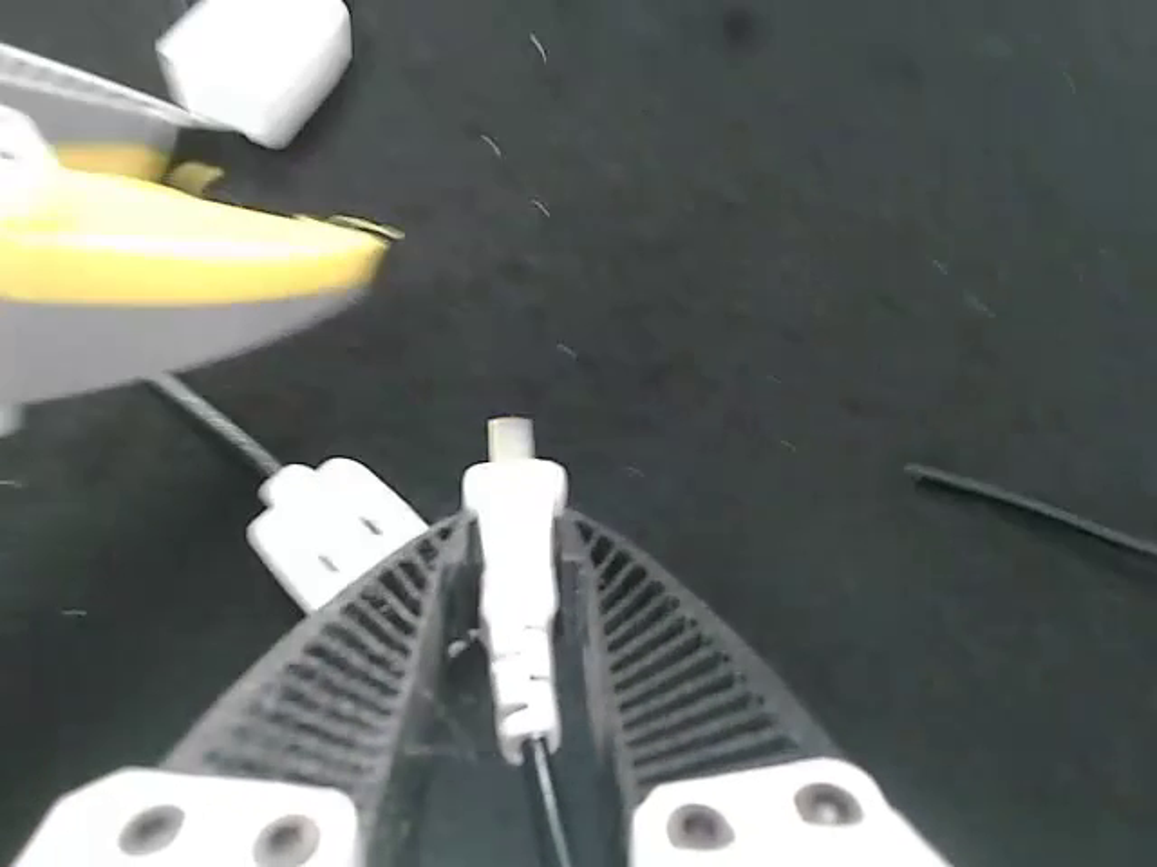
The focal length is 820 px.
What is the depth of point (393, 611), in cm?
10.1
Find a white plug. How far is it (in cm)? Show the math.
Location: (335, 519)
Opposite edges: (266, 563), (380, 480)
Size in the image = √((380 - 266)² + (563 - 480)²) = 141 px
Actual size ≈ 2.9 cm
Depth = focal length × actual size / size in the image = 820 × 2.9 / 141 = 16.9 cm
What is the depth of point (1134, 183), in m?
0.265
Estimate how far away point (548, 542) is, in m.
0.119
